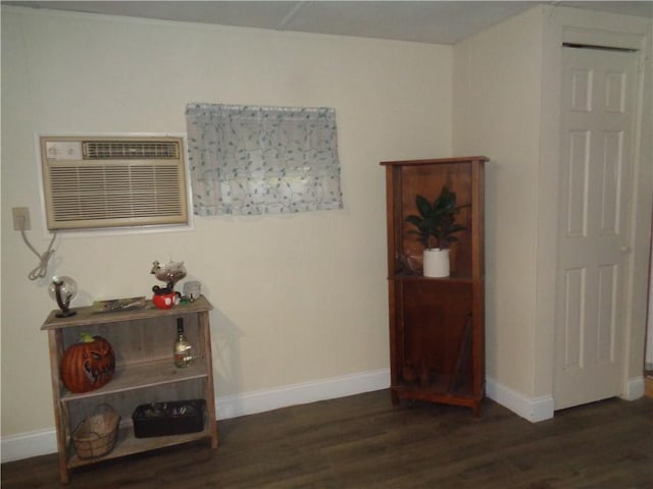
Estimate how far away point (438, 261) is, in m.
2.787
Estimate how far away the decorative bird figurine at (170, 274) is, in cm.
249.0
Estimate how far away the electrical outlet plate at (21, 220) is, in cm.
239.6
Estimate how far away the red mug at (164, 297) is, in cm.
240.8
